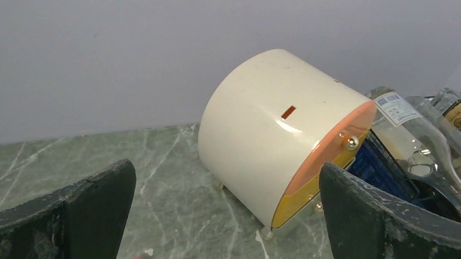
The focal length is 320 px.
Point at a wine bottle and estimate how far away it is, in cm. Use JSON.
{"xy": [415, 143], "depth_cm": 49.2}
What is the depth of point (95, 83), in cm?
57.7
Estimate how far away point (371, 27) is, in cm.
67.1
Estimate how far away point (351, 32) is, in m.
0.66
